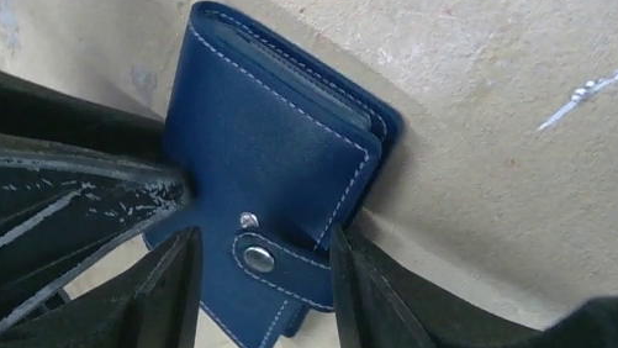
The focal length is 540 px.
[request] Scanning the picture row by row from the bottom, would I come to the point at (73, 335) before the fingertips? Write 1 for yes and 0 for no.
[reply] 1.
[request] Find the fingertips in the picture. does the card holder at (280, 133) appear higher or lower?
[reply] The card holder at (280, 133) is higher in the picture.
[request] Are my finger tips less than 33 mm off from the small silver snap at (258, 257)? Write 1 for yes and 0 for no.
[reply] 1
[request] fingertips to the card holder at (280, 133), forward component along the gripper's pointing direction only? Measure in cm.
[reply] Still 2.7 cm.
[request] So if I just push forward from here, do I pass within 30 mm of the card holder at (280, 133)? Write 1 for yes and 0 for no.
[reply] 1
